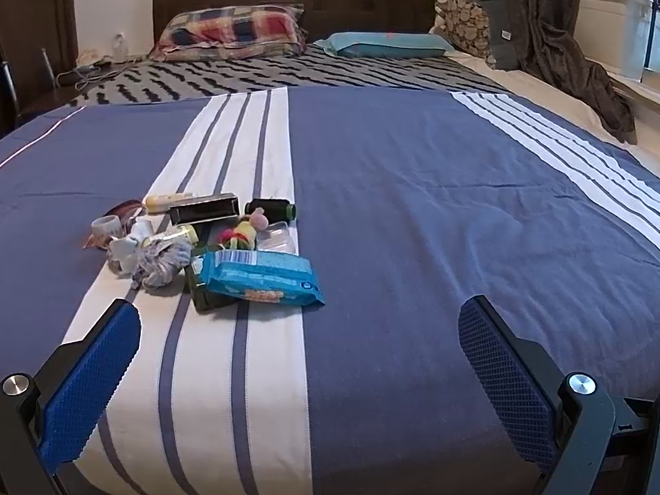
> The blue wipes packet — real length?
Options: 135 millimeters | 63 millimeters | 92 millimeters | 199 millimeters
92 millimeters
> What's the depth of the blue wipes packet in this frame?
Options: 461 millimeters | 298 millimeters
298 millimeters
